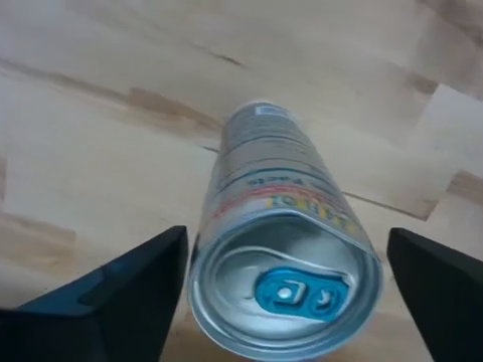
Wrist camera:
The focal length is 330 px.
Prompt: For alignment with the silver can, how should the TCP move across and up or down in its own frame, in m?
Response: left by 0.003 meters and down by 0.000 meters

